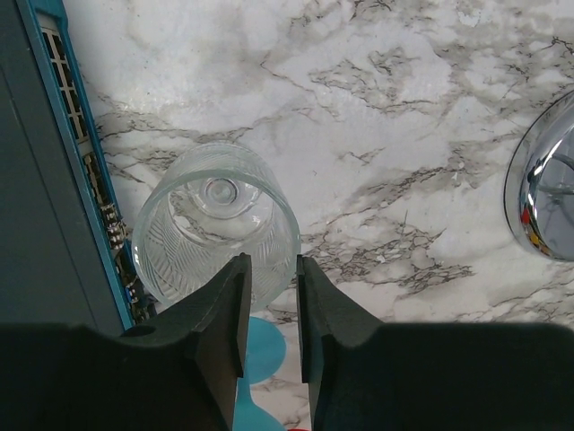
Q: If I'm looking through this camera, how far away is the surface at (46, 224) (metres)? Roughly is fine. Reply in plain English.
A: The depth of the surface at (46, 224) is 0.20 m.
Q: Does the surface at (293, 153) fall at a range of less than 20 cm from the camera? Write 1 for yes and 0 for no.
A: 0
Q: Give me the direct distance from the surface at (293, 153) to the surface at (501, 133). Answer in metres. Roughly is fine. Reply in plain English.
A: The surface at (501, 133) lies at a distance from the surface at (293, 153) of about 0.16 m.
